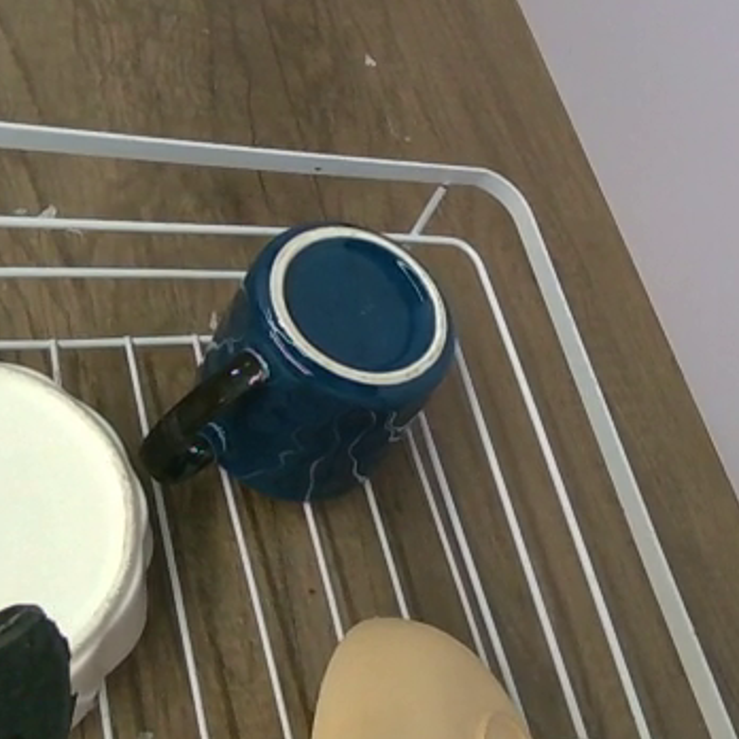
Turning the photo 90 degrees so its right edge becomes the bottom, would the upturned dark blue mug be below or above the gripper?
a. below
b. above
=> b
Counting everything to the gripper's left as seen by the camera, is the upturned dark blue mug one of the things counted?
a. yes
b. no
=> a
